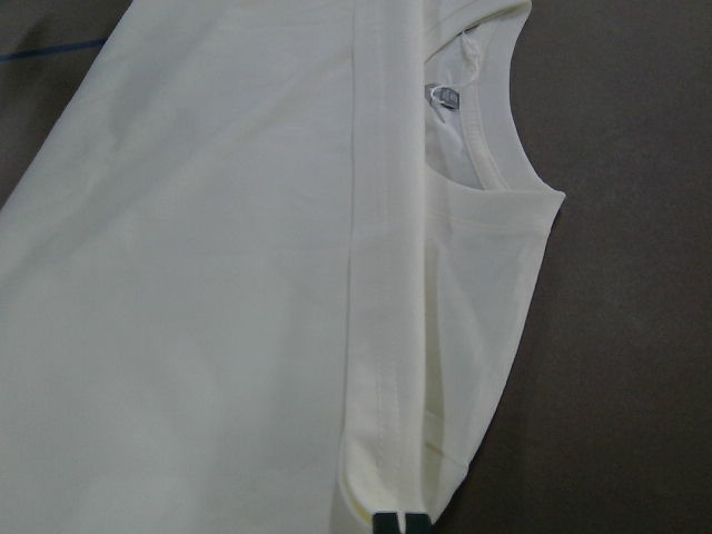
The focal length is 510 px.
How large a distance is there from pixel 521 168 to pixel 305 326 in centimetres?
13.6

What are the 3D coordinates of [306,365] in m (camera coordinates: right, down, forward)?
(-0.023, 0.045, 0.232)

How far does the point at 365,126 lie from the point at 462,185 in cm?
8.0

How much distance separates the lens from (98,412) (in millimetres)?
240

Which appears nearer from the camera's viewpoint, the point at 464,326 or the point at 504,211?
the point at 464,326

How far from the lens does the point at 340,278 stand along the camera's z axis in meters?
0.255

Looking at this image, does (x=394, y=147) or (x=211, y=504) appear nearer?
(x=211, y=504)

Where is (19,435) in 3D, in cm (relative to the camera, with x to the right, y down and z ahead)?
(-15.9, 8.0, 24.1)

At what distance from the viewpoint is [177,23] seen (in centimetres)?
43.7

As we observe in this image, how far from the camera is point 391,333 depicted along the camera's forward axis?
0.222 m

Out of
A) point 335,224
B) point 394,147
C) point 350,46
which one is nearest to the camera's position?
point 335,224

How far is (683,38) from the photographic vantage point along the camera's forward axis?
0.983 ft

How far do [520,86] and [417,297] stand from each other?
16.0 cm

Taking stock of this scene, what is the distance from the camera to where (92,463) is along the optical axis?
226 mm

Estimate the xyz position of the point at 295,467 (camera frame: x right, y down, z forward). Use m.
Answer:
(-0.025, 0.082, 0.208)

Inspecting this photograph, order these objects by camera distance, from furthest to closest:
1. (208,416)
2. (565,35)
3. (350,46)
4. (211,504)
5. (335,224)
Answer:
(350,46)
(565,35)
(335,224)
(208,416)
(211,504)

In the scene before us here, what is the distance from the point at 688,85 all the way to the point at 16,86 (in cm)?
52.2

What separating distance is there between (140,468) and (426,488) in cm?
12.2

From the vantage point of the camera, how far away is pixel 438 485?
0.633 ft

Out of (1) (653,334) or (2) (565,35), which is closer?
(1) (653,334)

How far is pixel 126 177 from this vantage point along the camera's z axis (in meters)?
0.335

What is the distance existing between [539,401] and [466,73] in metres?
0.205

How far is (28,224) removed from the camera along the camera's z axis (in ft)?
1.061
